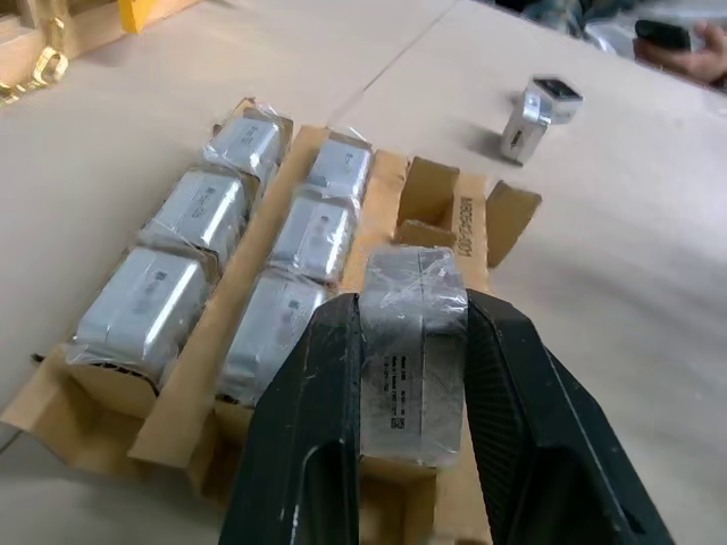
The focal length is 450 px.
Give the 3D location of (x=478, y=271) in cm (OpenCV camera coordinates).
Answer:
(5.1, -0.1, 19.8)

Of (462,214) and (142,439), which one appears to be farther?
(462,214)

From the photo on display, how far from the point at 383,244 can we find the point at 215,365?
0.286ft

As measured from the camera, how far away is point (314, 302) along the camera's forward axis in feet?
0.512

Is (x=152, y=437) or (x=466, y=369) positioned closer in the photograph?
(x=466, y=369)

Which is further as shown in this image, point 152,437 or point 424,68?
point 424,68

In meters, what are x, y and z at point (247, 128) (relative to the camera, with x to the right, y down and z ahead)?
(-0.054, -0.069, 0.211)

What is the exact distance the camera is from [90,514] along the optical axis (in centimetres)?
14.1

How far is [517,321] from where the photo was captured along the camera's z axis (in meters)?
0.080

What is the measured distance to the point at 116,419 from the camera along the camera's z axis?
0.156 metres

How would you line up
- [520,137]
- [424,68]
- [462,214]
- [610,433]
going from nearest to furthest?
[610,433] → [462,214] → [520,137] → [424,68]

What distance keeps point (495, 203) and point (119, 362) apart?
7.19 inches

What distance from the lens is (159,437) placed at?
0.413 feet

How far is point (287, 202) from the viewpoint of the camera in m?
0.192

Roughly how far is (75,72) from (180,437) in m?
0.278

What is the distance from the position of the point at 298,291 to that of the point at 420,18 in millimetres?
448

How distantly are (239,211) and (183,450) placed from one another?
9.5 centimetres

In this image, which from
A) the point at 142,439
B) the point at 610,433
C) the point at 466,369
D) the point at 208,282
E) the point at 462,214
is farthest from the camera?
the point at 462,214

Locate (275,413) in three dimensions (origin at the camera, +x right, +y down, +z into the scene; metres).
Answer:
(-0.012, 0.019, 0.063)

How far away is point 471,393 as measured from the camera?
0.281ft

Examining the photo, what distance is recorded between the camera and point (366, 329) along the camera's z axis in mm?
88

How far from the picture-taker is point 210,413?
134mm
